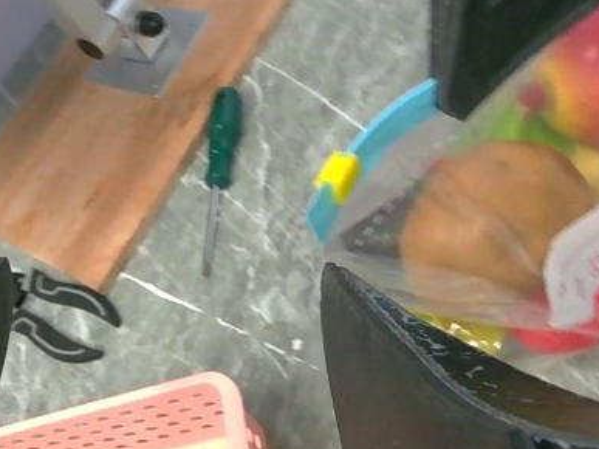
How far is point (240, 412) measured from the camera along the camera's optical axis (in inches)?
13.39

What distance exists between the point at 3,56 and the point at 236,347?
17.58 inches

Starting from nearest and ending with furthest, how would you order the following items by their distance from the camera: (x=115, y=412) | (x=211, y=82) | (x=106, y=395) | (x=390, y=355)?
(x=390, y=355) < (x=115, y=412) < (x=106, y=395) < (x=211, y=82)

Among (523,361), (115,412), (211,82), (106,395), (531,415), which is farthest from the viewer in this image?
(211,82)

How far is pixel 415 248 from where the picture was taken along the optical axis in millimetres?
297

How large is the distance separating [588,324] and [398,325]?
0.791 feet

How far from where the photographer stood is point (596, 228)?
29.2 cm

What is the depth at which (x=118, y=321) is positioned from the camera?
19.06 inches

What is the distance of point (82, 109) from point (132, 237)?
0.16 metres

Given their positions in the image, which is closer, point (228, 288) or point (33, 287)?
point (228, 288)

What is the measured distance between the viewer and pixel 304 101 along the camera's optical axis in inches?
21.13

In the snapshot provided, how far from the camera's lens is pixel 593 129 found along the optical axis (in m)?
0.30

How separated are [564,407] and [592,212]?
229 millimetres

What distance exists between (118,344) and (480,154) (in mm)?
299

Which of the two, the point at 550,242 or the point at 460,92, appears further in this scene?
the point at 550,242

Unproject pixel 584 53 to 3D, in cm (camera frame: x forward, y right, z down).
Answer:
(30.5, 12.0, -7.4)

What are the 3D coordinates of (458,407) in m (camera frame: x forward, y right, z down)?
(0.078, 0.017, 0.020)

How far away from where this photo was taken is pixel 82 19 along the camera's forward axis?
520 millimetres

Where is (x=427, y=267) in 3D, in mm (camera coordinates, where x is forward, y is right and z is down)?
(297, 53, 18)

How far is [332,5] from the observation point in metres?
0.58

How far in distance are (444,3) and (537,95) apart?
4.40 inches

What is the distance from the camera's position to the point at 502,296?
30.0 centimetres

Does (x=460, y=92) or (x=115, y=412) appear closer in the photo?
(x=460, y=92)
